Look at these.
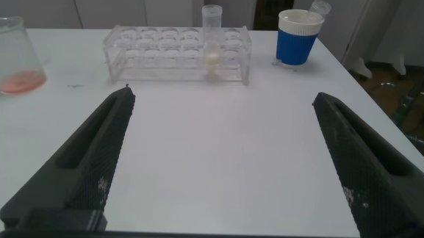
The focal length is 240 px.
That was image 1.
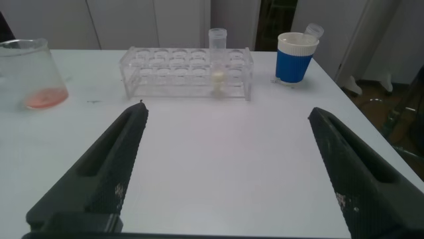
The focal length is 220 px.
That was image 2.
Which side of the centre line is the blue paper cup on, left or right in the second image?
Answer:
right
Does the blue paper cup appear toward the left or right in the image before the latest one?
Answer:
right
